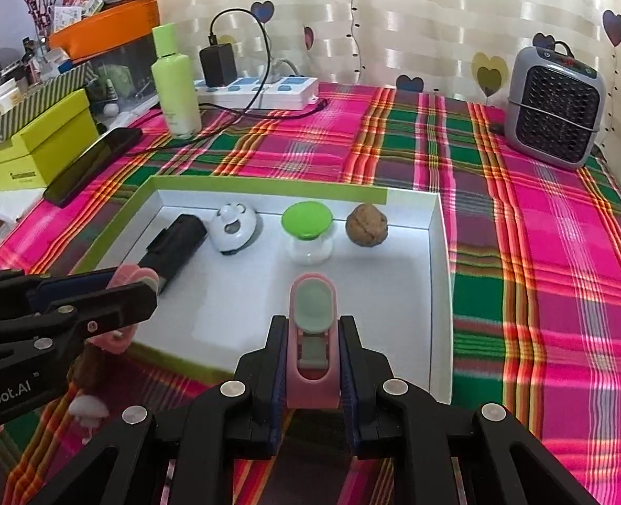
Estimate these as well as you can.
* **point x=402, y=138 depth value:** 34 cm
* **the box @ x=440, y=292 depth value:** 18 cm
* **point x=230, y=92 depth value:** 42 cm
* **point x=235, y=90 depth value:** 42 cm
* **point x=225, y=298 depth value:** 21 cm
* **point x=116, y=346 depth value:** 13 cm
* **point x=73, y=452 z distance from camera:** 13 cm
